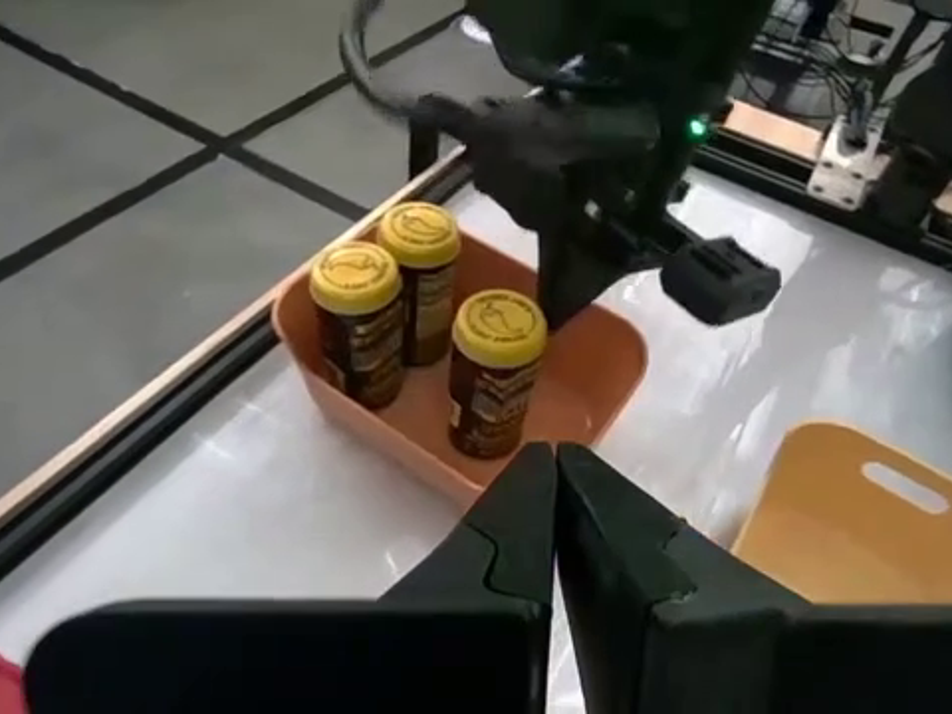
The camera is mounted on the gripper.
For the yellow-lidded spice jar at (498, 328), the stationary target, which direction must the orange bin at (867, 532) be moved horizontally in the image?
[A] right [B] left
Answer:
[B] left
Does the yellow-lidded spice jar at (498, 328) measure more than 7.7 cm in width?
[A] No [B] Yes
Answer:
[A] No
If the robot picked up the orange bin at (867, 532) and carried it over to the yellow-lidded spice jar at (498, 328), would it move up or down in the image?
[A] down [B] up
Answer:
[B] up
